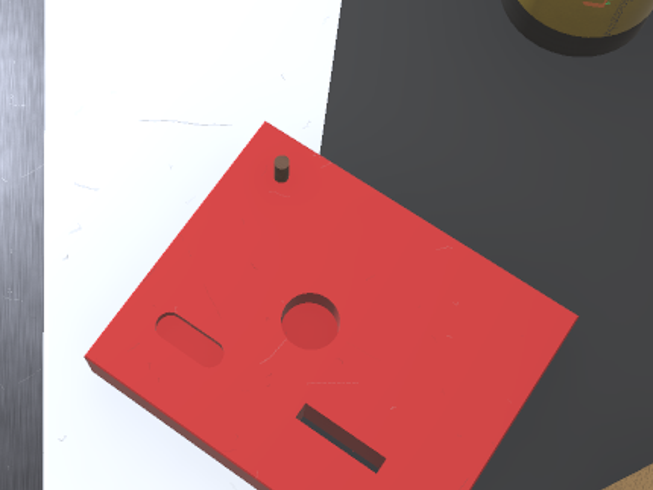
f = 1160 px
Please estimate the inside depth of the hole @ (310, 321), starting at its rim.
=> 11mm
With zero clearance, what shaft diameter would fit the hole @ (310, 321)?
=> 20mm
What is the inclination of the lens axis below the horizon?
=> 70 deg
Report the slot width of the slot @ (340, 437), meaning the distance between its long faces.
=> 6mm
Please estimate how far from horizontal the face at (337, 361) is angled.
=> 0 deg
